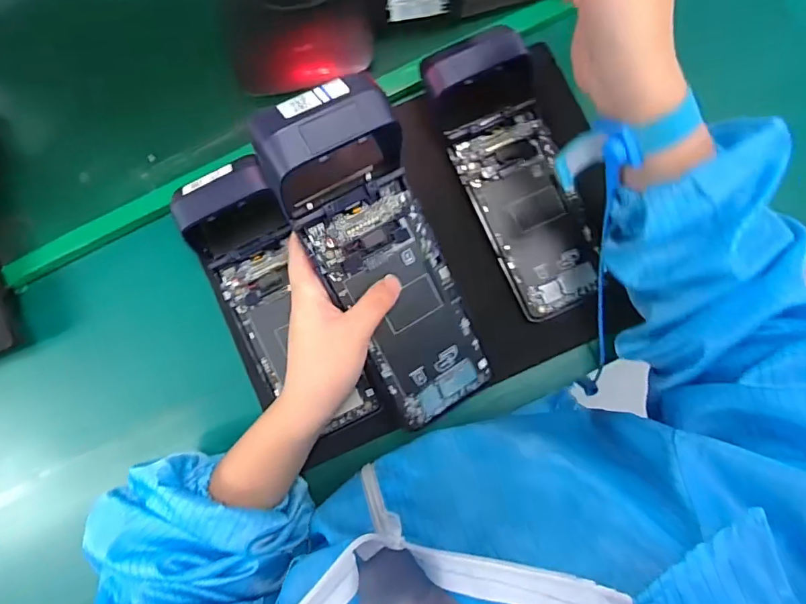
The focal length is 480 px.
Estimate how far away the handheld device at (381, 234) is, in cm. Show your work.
Endpoints: (302, 92), (446, 410)
True size ≈ 22.9 cm
Size in the image = √((446 − 302)² + (410 − 92)²) = 349 px
Distance = focal length × true size ÷ size in the image = 480 × 22.9 ÷ 349 = 31.5 cm
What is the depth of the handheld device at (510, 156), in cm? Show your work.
Endpoints: (459, 40), (578, 301)
True size ≈ 22.3 cm
Size in the image = √((578 − 459)² + (301 − 40)²) = 287 px
Distance = focal length × true size ÷ size in the image = 480 × 22.3 ÷ 287 = 37.3 cm
